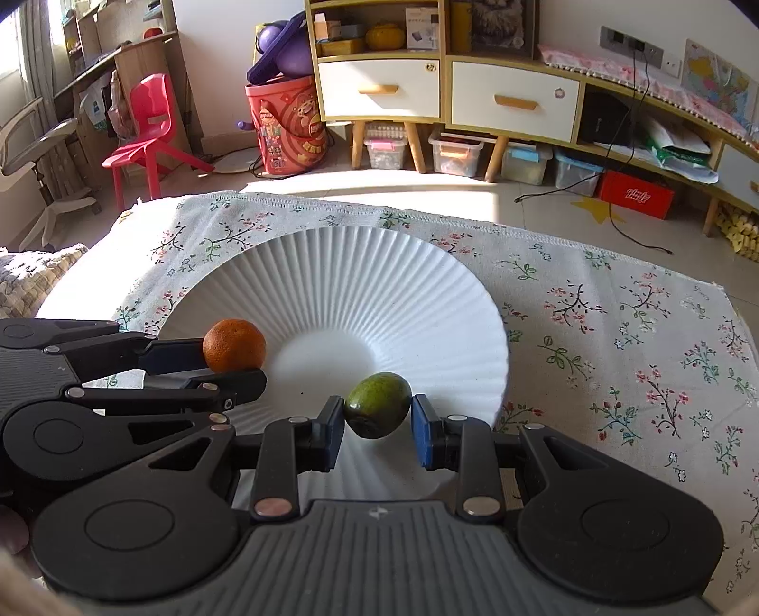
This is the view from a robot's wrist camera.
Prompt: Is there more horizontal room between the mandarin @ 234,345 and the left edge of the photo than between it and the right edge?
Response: No.

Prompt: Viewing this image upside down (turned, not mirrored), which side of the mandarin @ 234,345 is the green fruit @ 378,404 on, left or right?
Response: Left.

